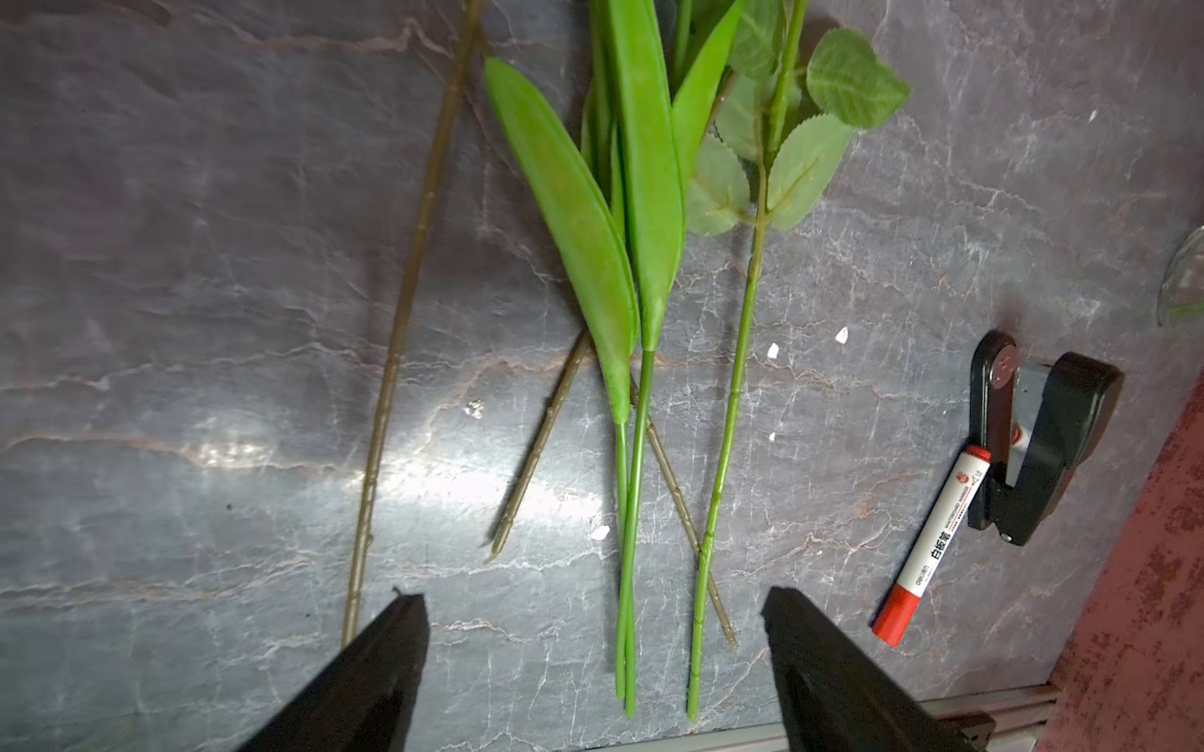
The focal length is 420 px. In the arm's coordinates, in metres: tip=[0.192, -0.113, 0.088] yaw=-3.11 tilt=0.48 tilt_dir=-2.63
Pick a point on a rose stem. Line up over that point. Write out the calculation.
Rose stem: at (725, 454)
Going straight down, the gripper lands at: (512, 462)
Gap right in the picture ≈ 0.096 m
Gap up in the picture ≈ -0.011 m
Picture right, in the arm's axes = (cos(yaw), sin(yaw)) = (cos(-3.11), sin(-3.11)) = (-1.000, -0.032)
Picture up, in the arm's axes = (-sin(yaw), cos(yaw)) = (0.032, -1.000)
Move = gap right × picture right + gap up × picture up = 0.096 × (-1.000, -0.032) + (-0.011) × (0.032, -1.000) = (-0.096, 0.008) m
Goal = tip + move = (0.192, -0.113) + (-0.096, 0.008) = (0.096, -0.105) m
Distance to move = √((-0.096)² + 0.008²) = 0.096 m
Lined up before the move (within 0.02 m)? 0.096 ≥ 0.02, so no
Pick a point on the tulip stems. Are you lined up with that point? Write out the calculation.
Tulip stems: at (629, 554)
Going straight down, the gripper lands at: (512, 462)
Gap right in the picture ≈ 0.046 m
Gap up in the picture ≈ -0.043 m
Picture right, in the arm's axes = (cos(yaw), sin(yaw)) = (cos(-3.11), sin(-3.11)) = (-1.000, -0.032)
Picture up, in the arm's axes = (-sin(yaw), cos(yaw)) = (0.032, -1.000)
Move = gap right × picture right + gap up × picture up = 0.046 × (-1.000, -0.032) + (-0.043) × (0.032, -1.000) = (-0.047, 0.042) m
Goal = tip + move = (0.192, -0.113) + (-0.047, 0.042) = (0.145, -0.071) m
Distance to move = √((-0.047)² + 0.042²) = 0.063 m
Lined up (within 0.02 m)? 0.063 ≥ 0.02, so no
